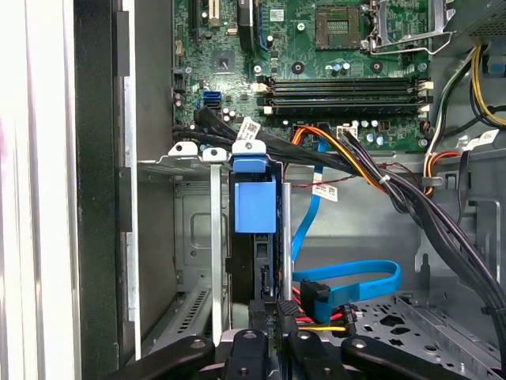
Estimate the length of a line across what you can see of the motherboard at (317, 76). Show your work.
Physical size ≈ 24.4 cm
Edges: (174, 76), (428, 76)
Size in the image = 428 − 174 = 254 px
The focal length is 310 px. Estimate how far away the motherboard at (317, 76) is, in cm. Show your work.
Distance from the camera = focal length × physical size / size in the image = 310 × 24.4 / 254 = 29.8 cm
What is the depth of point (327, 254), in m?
0.321
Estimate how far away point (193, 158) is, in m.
0.168
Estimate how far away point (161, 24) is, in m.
0.268
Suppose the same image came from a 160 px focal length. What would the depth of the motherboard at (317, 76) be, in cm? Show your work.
Distance from the camera = focal length × physical size / size in the image = 160 × 24.4 / 254 = 15.4 cm
